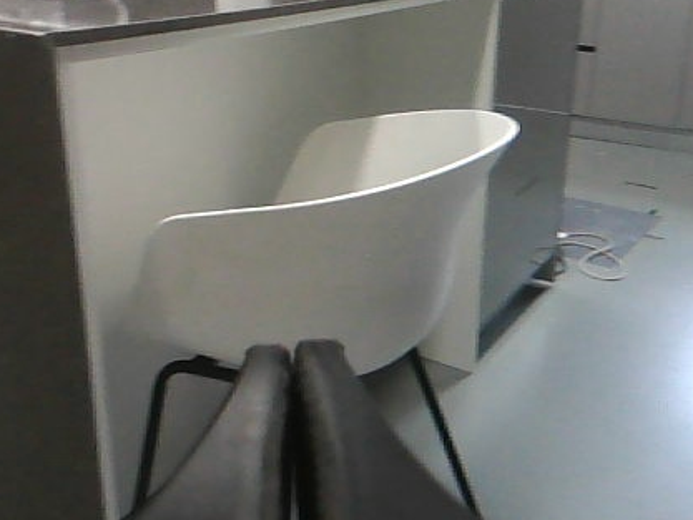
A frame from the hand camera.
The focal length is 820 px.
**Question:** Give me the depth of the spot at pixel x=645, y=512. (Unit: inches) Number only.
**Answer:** 60.7

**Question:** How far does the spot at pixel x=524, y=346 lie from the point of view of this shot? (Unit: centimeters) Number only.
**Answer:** 209.4

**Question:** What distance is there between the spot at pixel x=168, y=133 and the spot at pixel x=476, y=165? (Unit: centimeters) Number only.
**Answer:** 47.4

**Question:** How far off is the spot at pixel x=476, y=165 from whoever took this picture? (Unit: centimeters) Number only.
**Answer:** 94.8

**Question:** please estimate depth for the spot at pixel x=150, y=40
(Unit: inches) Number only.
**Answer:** 30.8

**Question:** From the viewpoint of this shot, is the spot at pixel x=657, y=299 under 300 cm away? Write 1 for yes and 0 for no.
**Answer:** 1

